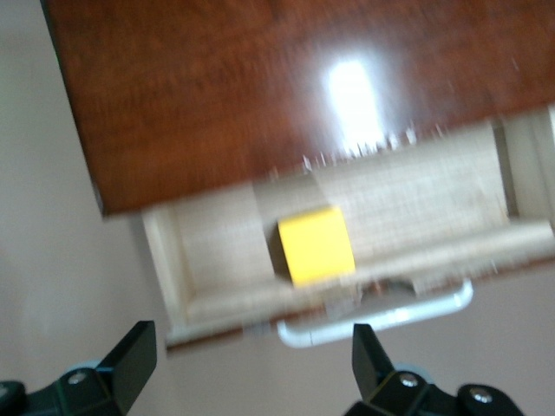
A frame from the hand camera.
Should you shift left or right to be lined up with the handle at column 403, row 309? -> right
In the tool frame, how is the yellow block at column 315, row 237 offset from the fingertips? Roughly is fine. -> right: 4 cm; up: 3 cm; forward: 9 cm
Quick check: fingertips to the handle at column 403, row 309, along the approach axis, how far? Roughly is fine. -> 11 cm
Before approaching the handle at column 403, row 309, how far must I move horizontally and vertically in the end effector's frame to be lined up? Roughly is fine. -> right: 11 cm; down: 4 cm
